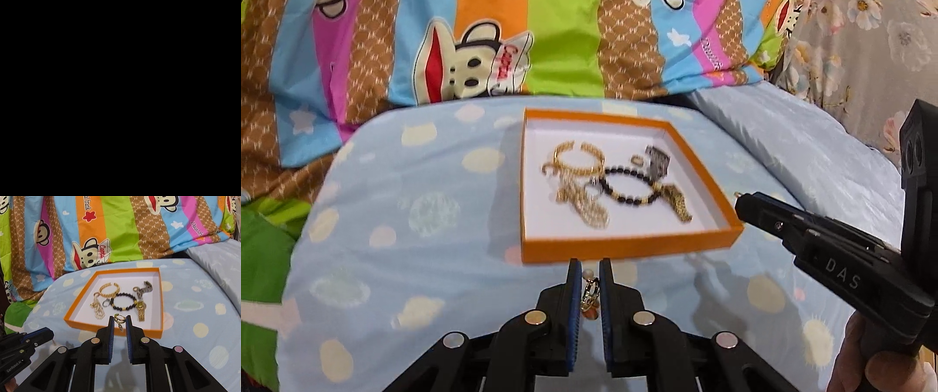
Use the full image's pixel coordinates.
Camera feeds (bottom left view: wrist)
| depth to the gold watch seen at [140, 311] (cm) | 22.7 |
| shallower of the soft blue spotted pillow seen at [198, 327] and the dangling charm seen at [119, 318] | dangling charm |
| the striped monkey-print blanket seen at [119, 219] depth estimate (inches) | 16.8 |
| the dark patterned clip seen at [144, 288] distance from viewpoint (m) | 0.276 |
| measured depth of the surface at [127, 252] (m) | 0.458 |
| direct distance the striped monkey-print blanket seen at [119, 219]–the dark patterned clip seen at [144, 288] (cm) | 37.6 |
